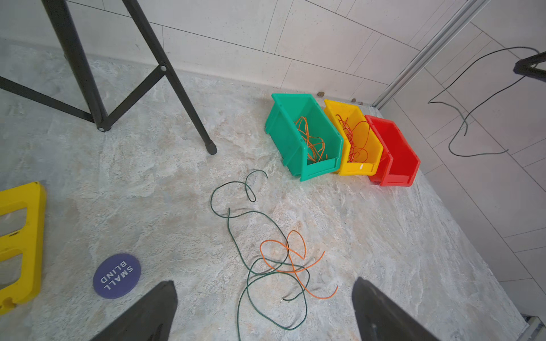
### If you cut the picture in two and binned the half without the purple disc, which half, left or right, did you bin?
right

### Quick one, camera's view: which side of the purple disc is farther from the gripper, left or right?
left

